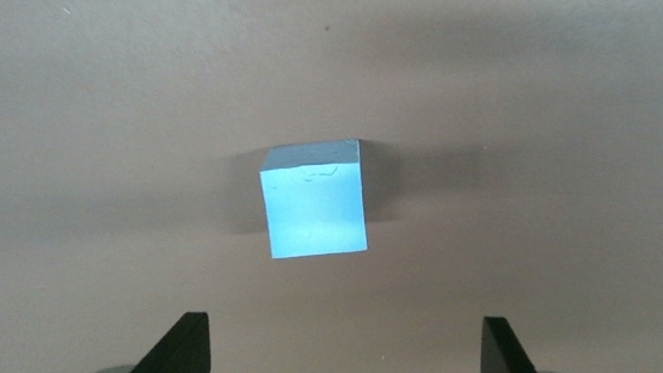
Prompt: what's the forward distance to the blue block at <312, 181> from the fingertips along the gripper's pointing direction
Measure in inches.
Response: Approx. 4.7in.

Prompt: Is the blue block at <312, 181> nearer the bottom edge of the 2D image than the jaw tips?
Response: No.

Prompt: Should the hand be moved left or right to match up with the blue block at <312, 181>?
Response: For the blue block at <312, 181>, it's left.

